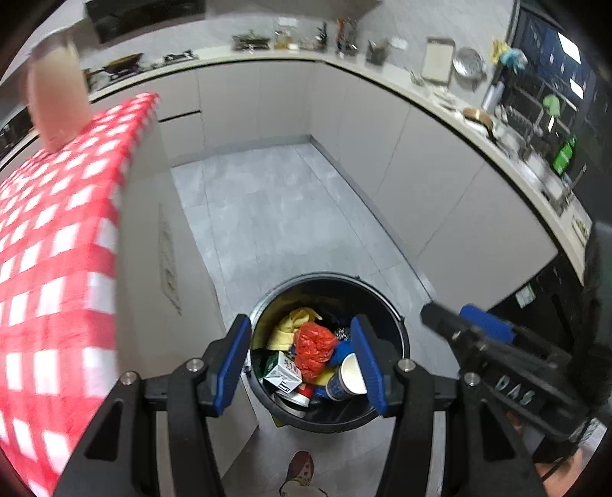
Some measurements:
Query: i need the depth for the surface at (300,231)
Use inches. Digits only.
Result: 51.3
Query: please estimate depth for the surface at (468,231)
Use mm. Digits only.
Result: 785
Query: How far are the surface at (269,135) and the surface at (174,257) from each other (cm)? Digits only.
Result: 162.1
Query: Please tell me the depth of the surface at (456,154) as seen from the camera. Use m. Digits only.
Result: 0.707
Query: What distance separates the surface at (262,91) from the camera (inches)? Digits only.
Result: 52.1
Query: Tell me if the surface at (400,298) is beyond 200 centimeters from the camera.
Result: nope
